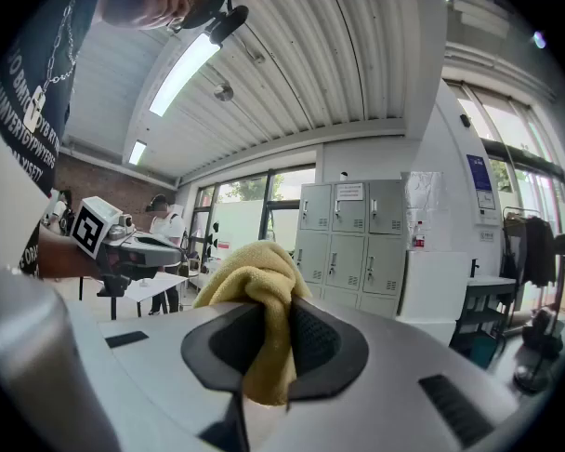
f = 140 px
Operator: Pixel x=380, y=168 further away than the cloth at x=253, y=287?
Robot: yes
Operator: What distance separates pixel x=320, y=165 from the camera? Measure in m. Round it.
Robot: 1.80 m
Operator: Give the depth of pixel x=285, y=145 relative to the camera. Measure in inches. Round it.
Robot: 80 in
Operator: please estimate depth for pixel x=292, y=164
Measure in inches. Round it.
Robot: 92 in
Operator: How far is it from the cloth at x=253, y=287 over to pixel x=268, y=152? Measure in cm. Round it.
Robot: 251 cm
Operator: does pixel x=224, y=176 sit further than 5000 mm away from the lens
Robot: no
